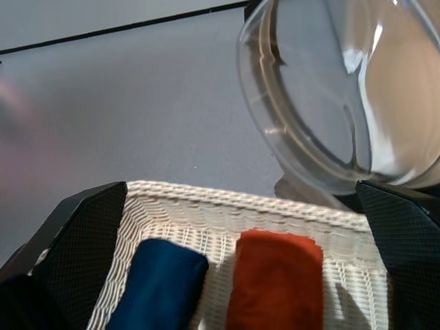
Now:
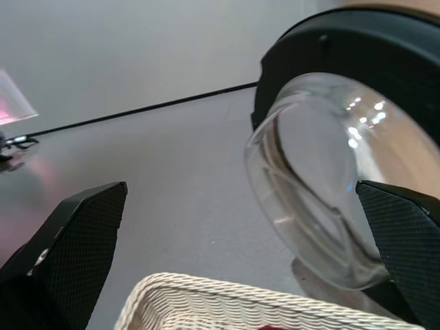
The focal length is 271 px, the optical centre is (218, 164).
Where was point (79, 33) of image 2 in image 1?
out of view
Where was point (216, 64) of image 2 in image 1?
out of view
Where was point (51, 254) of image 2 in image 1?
on the gripper
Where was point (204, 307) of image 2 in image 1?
[185, 217]
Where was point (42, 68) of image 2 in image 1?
out of view
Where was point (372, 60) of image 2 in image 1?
out of view
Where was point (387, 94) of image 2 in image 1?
out of view
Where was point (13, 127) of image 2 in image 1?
out of view
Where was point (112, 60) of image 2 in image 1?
out of view
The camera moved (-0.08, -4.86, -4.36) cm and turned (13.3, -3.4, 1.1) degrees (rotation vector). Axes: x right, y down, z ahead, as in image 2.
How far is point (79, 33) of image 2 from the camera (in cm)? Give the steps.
Same point in image 1: out of view, so can't triangulate
Depth ≈ 172.3 cm
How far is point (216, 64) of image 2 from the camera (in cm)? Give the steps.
Same point in image 1: out of view, so can't triangulate
Depth ≈ 172.8 cm
